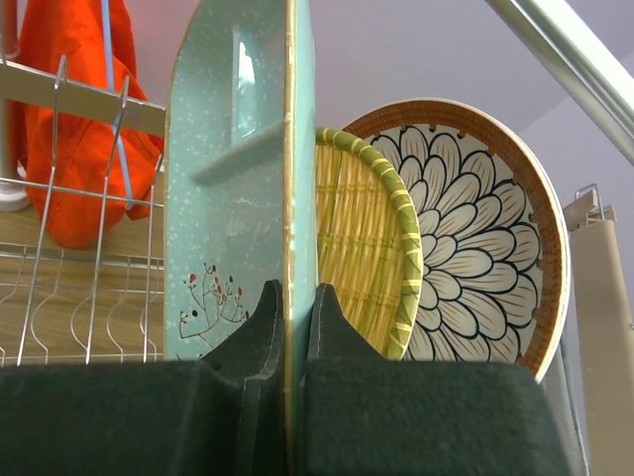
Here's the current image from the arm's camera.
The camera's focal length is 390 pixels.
nearer item, the point at (25, 297) vs the point at (189, 348):
The point at (189, 348)
closer: the point at (173, 238) or the point at (575, 332):
The point at (173, 238)
the point at (36, 204) camera distance:
42 centimetres
estimated depth of the point at (362, 112):
60 centimetres
camera depth of the point at (581, 400):
23 centimetres
